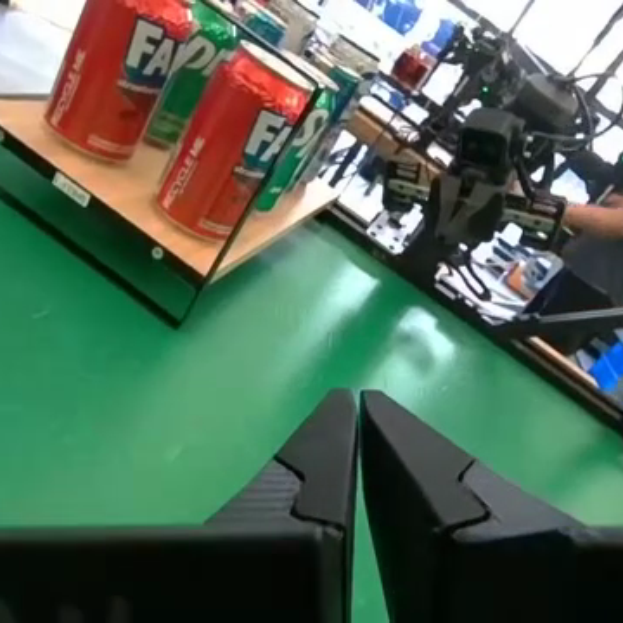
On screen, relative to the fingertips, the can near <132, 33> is higher.
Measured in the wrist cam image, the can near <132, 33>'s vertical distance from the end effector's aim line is 10 cm up.
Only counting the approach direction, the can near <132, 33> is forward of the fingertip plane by 30 cm.
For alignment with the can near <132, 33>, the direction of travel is left.
